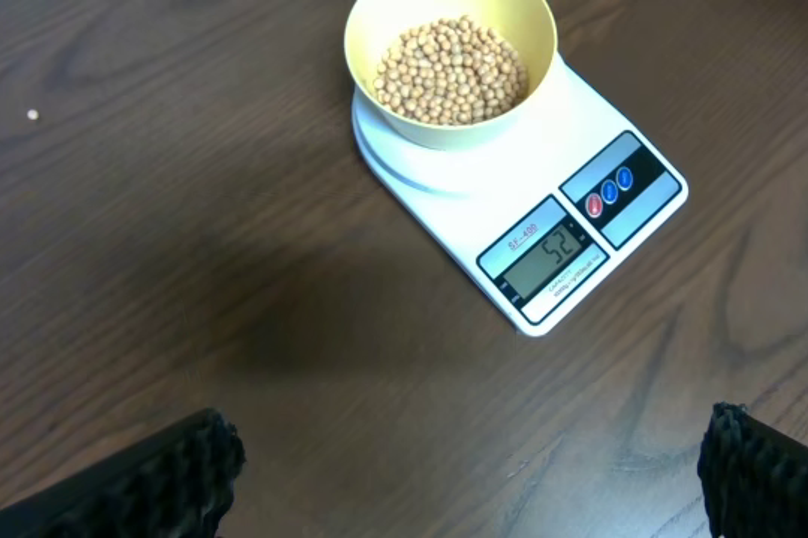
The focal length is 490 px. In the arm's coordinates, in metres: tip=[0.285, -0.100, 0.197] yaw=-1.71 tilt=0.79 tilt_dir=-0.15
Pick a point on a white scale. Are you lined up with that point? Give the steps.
White scale: at (540, 203)
Going straight down, the gripper lands at: (467, 438)
Gap right in the image: about 0.045 m
Gap up in the image: about 0.141 m
Image right, in the arm's axes = (cos(yaw), sin(yaw)) = (cos(-1.71), sin(-1.71)) = (-0.139, -0.990)
Image up, in the arm's axes = (-sin(yaw), cos(yaw)) = (0.990, -0.139)
Move = gap right * image right + gap up * image up = 0.045 * (-0.139, -0.990) + 0.141 * (0.990, -0.139) = (0.133, -0.064) m
Goal = tip + move = (0.285, -0.100) + (0.133, -0.064) = (0.418, -0.164) m
Distance to move = sqrt(0.133^2 + (-0.064)^2) = 0.148 m
Lined up (within 0.02 m)? 0.148 >= 0.02, so no
